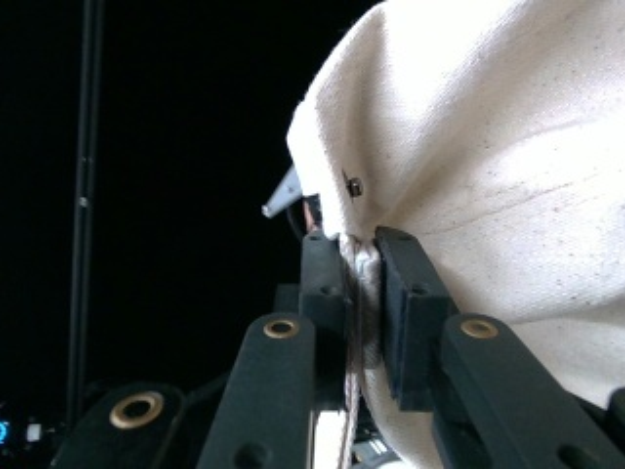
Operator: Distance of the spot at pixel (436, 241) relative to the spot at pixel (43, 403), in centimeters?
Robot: About 140.8 cm, straight-line.
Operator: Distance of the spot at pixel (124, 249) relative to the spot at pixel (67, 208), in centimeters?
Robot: About 17.4 cm, straight-line.
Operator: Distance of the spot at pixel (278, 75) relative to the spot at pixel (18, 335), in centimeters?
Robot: About 100.3 cm, straight-line.
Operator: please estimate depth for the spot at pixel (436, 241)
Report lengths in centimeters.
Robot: Approximately 13.7 cm.
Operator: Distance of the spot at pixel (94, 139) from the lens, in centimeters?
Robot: The depth is 108.1 cm.
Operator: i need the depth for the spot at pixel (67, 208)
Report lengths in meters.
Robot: 1.105 m or so.
